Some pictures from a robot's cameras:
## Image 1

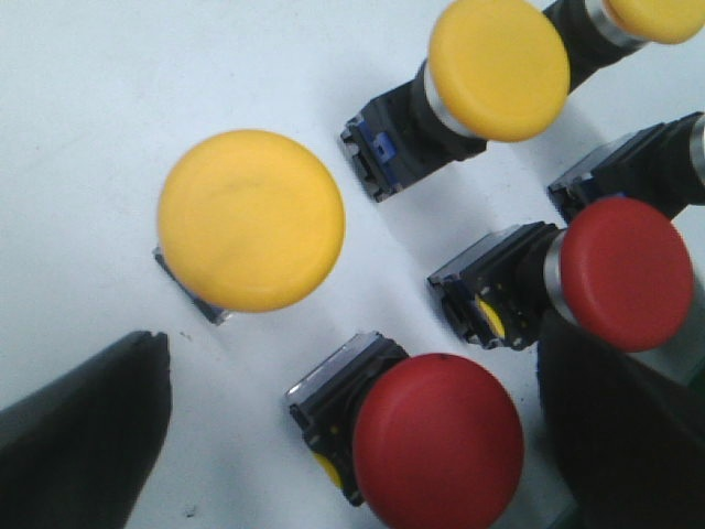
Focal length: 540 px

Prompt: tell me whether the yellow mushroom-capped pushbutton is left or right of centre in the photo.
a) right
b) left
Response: a)

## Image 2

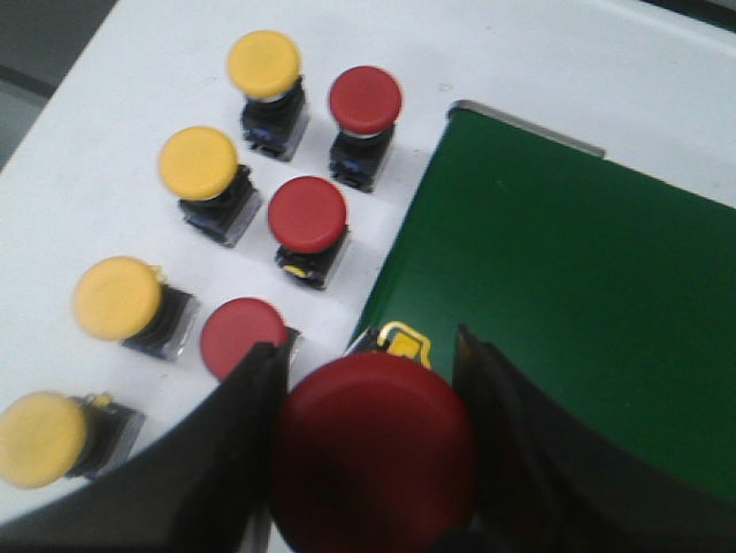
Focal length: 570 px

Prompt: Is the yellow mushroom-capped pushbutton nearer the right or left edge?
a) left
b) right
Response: a)

